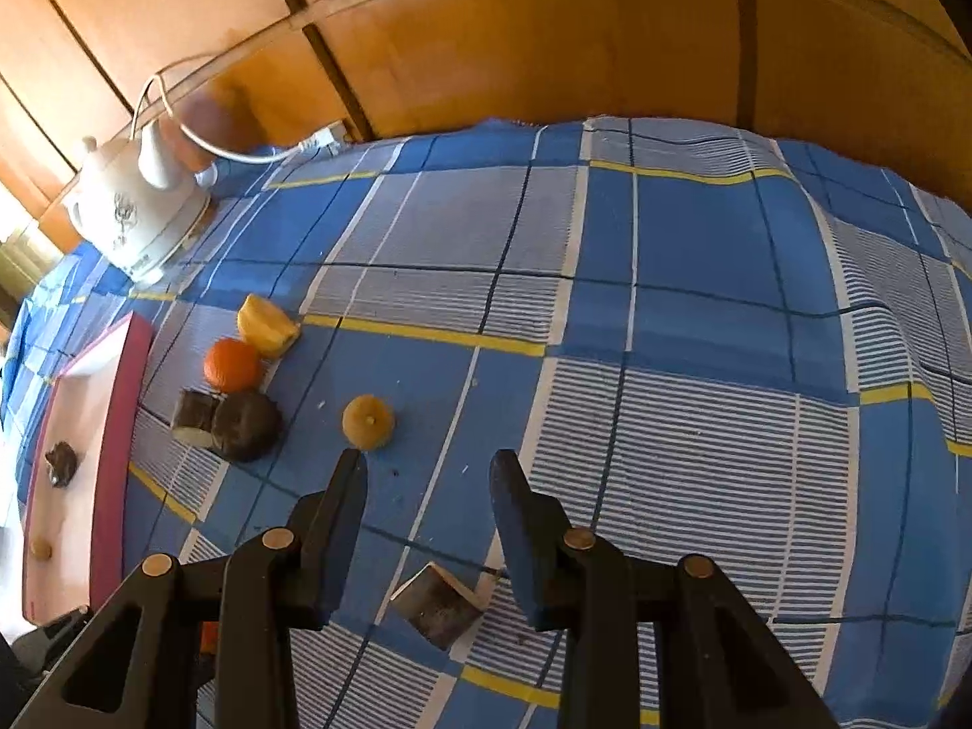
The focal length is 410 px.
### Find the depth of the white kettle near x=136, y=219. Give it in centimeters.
approximately 35.0 centimeters

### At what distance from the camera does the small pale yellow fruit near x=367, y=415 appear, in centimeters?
approximately 19.4 centimeters

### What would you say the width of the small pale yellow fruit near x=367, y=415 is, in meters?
approximately 0.026 meters

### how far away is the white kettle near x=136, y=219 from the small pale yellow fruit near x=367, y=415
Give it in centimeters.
approximately 37.1 centimeters

